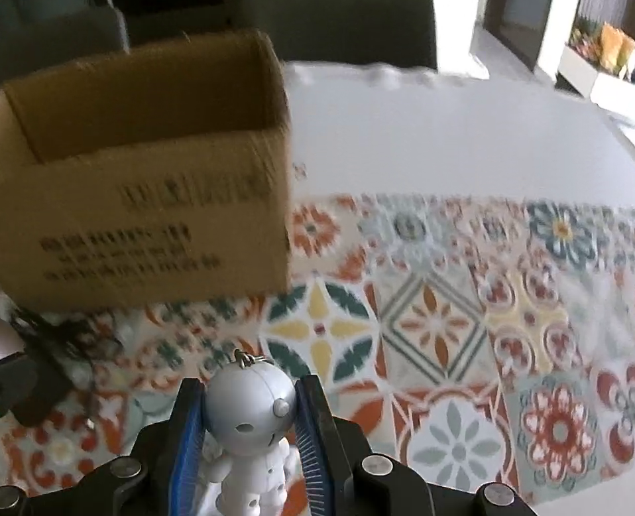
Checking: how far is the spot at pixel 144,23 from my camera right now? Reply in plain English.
The depth at the spot at pixel 144,23 is 259.0 centimeters.
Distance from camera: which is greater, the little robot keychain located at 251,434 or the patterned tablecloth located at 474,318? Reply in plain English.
Between the little robot keychain located at 251,434 and the patterned tablecloth located at 474,318, the object deeper in the scene is the patterned tablecloth.
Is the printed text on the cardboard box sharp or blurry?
Blurry
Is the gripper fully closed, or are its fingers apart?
The gripper's fingers are apart, with a small white figure between them.
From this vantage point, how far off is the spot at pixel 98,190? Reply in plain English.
The depth of the spot at pixel 98,190 is 19.7 centimeters.
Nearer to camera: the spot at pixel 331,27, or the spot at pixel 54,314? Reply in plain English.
Of the spot at pixel 331,27 and the spot at pixel 54,314, the camera is closer to the spot at pixel 54,314.
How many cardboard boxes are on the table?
One
